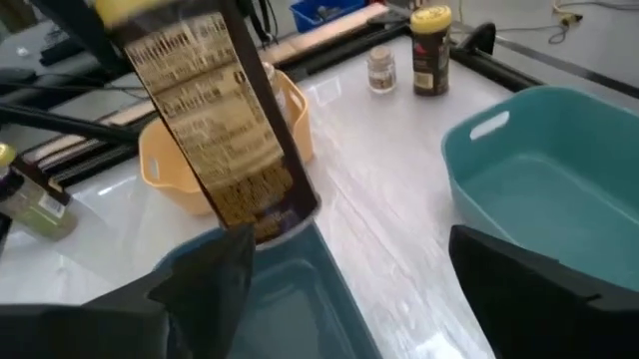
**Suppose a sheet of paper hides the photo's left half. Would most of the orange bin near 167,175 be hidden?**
Yes

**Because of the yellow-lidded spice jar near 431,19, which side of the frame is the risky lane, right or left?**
Right

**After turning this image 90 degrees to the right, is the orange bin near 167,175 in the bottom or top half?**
Top

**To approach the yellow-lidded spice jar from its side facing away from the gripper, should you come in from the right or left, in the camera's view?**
Right

